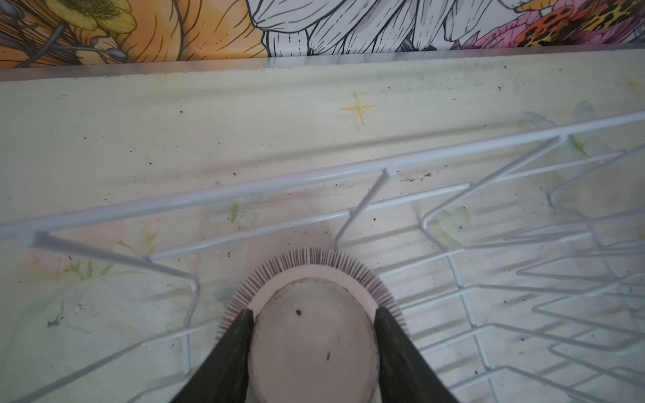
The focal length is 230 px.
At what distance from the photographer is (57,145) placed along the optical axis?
179 mm

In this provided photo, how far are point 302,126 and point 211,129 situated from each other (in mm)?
80

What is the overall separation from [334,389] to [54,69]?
1.093 ft

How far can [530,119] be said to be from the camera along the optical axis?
0.25m

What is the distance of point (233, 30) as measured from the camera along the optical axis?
215mm

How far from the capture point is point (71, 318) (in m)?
0.15

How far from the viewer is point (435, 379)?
2.40 inches

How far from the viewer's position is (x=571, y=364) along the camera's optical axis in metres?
0.19

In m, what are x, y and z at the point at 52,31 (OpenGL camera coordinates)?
(-0.220, 0.127, -0.189)

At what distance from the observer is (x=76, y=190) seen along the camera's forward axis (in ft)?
0.57

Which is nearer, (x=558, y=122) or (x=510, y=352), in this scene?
(x=510, y=352)

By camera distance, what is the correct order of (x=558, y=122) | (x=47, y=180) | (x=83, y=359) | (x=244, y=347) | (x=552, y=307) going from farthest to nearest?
(x=558, y=122) → (x=552, y=307) → (x=47, y=180) → (x=83, y=359) → (x=244, y=347)

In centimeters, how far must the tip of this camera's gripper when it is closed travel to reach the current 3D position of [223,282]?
10.2

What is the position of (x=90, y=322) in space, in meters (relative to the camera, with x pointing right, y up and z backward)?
(-0.151, -0.081, -0.153)

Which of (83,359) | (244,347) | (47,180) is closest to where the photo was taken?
(244,347)

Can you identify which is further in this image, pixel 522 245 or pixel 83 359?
pixel 522 245

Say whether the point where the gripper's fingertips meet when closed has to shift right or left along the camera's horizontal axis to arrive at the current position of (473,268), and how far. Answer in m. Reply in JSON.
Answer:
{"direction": "right", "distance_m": 0.141}

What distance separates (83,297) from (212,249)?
0.09 meters

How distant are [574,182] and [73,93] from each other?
1.591ft

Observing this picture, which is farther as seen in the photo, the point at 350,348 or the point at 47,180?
the point at 47,180

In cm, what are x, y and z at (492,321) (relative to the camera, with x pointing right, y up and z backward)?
(14.9, -10.0, -18.9)

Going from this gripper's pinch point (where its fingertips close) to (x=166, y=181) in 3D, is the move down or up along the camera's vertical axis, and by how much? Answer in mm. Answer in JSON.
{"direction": "up", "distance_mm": 60}

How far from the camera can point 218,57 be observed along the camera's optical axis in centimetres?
23.9

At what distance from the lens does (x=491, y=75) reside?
0.26 m

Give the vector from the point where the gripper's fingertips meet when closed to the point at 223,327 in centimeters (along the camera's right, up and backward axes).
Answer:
(-3.7, -0.2, -0.1)

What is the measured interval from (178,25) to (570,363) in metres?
0.43

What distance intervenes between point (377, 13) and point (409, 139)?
4.78 inches
